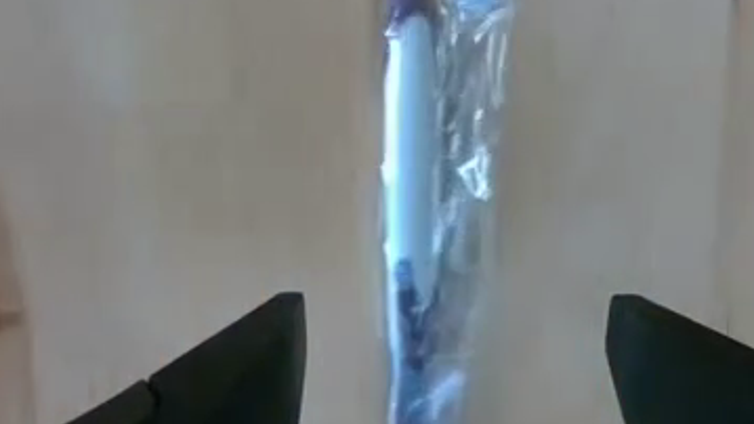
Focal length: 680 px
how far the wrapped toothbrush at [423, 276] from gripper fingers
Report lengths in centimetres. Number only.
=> 4
